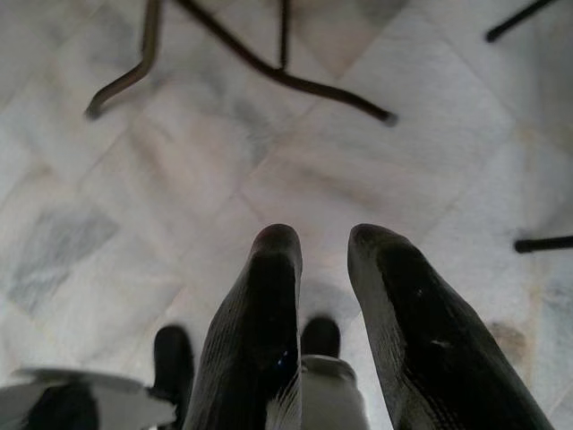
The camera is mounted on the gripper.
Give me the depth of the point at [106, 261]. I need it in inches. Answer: 28.0 inches
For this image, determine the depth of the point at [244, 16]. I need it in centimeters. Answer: 82.1 centimeters
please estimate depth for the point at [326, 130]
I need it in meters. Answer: 0.718 meters
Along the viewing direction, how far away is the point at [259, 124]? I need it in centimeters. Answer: 73.5 centimeters
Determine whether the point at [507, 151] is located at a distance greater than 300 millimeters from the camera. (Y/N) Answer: Y
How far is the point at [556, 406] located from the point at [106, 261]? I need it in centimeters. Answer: 84.7 centimeters
